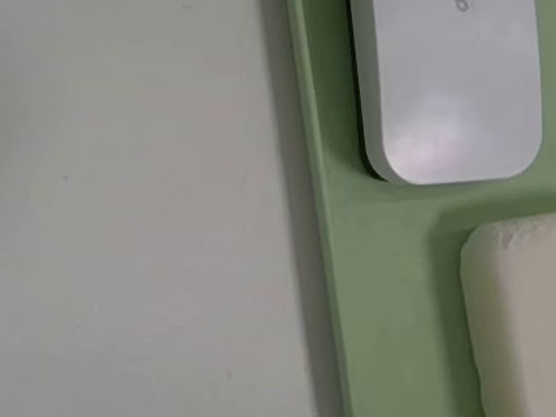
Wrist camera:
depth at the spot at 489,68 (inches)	11.2
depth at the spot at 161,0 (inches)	11.2
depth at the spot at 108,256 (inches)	10.8
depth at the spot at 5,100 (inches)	10.5
